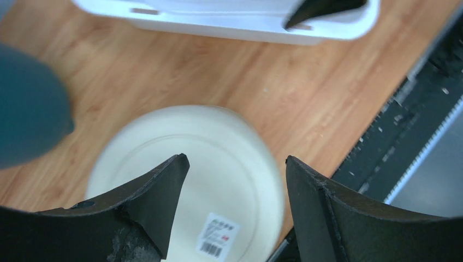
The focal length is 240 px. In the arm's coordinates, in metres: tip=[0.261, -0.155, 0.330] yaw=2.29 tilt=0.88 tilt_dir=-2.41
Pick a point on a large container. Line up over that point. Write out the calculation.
Large container: at (251, 22)
Going straight down, the gripper lands at: (234, 151)
Offset right in the picture ~ 0.019 m
Offset up in the picture ~ 0.166 m
Picture right, in the arm's axes = (cos(yaw), sin(yaw)) = (cos(2.29), sin(2.29)) = (-0.659, 0.752)
Picture up, in the arm's axes = (-sin(yaw), cos(yaw)) = (-0.752, -0.659)
Move = offset right * picture right + offset up * picture up = 0.019 * (-0.659, 0.752) + 0.166 * (-0.752, -0.659) = (-0.137, -0.095) m
New position = tip + move = (0.261, -0.155) + (-0.137, -0.095) = (0.124, -0.250) m
Distance to move = sqrt((-0.137)**2 + (-0.095)**2) = 0.167 m
Lined up already (within 0.02 m)? 0.167 >= 0.02, so no
